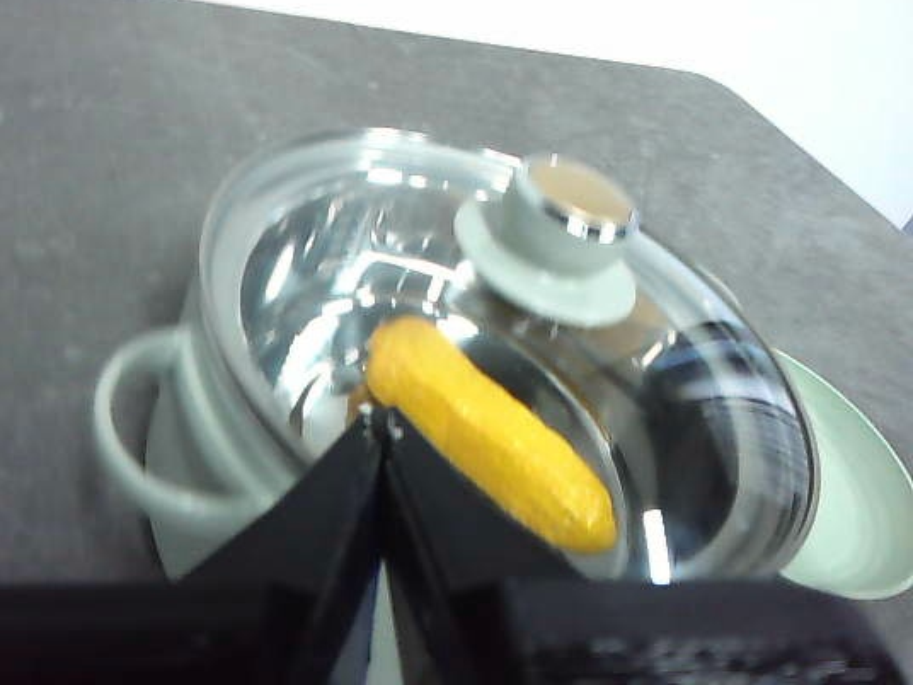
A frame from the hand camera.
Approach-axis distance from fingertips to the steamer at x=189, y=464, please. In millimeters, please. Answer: 104mm
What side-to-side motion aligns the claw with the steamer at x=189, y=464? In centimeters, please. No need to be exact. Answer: 6cm to the left
